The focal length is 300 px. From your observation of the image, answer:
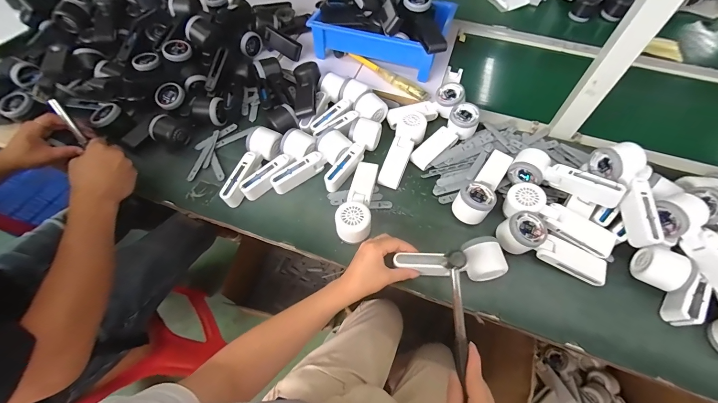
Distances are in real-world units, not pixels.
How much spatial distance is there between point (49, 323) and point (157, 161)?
0.325 meters

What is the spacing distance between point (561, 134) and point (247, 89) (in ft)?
2.272

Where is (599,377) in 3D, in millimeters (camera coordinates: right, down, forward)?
(649, 477, 822)

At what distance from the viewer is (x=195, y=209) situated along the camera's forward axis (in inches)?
22.57

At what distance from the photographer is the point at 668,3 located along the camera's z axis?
0.407m

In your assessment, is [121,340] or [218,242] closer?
[121,340]

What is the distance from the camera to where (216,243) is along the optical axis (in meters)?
1.187

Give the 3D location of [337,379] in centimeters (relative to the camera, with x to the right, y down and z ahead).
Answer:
(-3.9, 32.6, 55.5)

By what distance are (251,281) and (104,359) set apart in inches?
20.80

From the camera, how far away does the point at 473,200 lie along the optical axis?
50.3cm

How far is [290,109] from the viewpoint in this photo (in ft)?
2.061

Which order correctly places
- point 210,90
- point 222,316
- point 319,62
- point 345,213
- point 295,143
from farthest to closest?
point 222,316 > point 319,62 > point 210,90 > point 295,143 > point 345,213

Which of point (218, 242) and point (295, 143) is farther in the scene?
point (218, 242)

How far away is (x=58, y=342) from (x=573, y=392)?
3.442 ft

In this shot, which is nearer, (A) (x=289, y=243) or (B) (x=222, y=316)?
(A) (x=289, y=243)

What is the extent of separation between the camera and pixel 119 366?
2.194 ft

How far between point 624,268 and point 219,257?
1.224 m

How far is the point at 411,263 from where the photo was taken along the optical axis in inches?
18.32

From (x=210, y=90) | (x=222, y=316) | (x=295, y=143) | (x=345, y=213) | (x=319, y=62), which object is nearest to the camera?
(x=345, y=213)

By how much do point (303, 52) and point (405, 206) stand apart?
0.535 metres

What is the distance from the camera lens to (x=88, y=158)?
48.6cm

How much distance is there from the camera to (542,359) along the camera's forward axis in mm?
829

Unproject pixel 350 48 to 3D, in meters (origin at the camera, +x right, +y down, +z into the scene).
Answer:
(-0.021, -0.375, 0.746)
